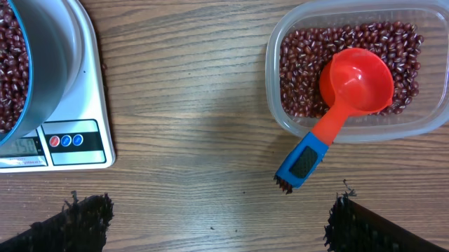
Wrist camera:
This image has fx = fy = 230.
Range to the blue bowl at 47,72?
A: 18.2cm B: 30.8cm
A
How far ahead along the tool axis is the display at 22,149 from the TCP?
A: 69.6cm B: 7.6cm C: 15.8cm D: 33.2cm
C
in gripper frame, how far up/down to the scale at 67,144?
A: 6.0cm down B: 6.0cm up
A
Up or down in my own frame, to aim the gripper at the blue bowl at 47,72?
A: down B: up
B
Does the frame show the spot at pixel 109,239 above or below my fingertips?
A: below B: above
A
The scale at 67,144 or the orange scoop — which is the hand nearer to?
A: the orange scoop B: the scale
A
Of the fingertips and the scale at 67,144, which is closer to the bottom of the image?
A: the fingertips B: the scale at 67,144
A
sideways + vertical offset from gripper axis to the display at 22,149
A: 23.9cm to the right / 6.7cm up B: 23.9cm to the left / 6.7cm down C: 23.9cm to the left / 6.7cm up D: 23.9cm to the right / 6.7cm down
B
